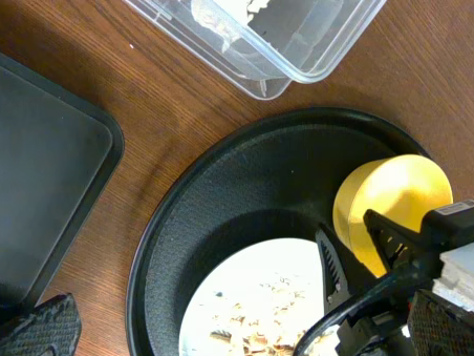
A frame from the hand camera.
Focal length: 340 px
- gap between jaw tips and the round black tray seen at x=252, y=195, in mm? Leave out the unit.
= 225
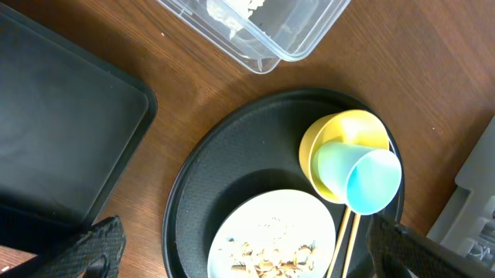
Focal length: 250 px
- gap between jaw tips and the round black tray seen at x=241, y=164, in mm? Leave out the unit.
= 225
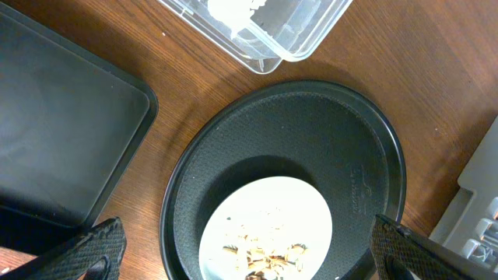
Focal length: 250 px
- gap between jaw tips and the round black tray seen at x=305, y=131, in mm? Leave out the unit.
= 258
